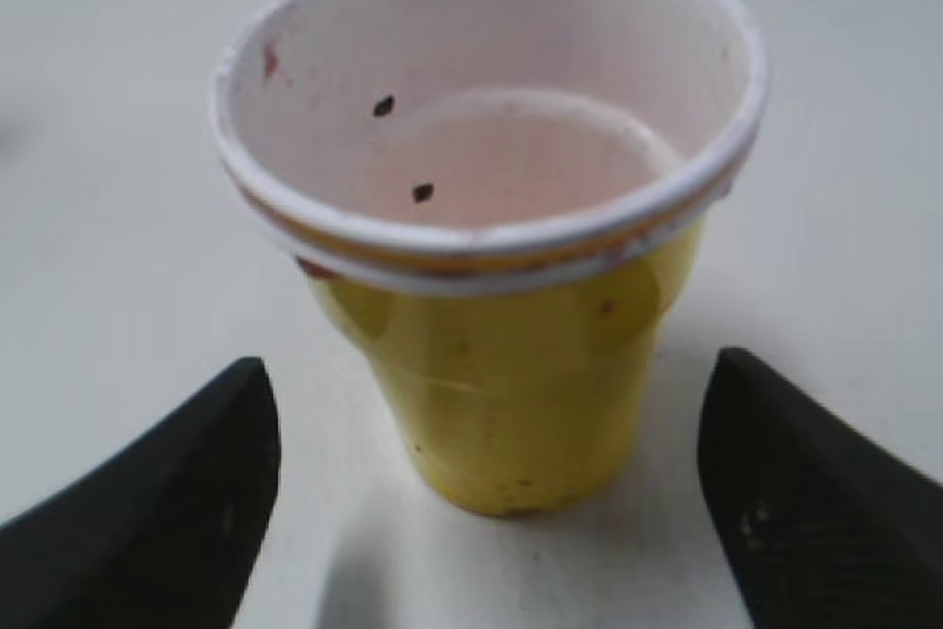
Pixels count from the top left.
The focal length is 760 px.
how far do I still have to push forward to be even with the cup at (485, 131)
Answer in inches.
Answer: 1.4 inches ahead.
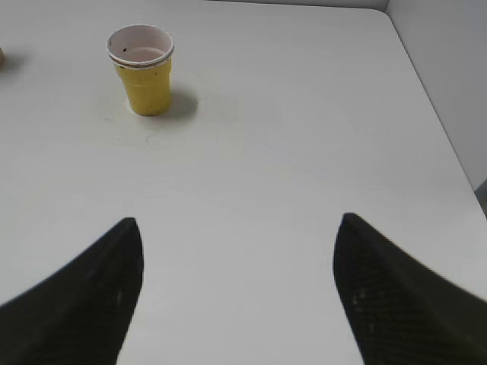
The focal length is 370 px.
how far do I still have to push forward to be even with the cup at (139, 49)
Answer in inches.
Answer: 13.9 inches ahead.
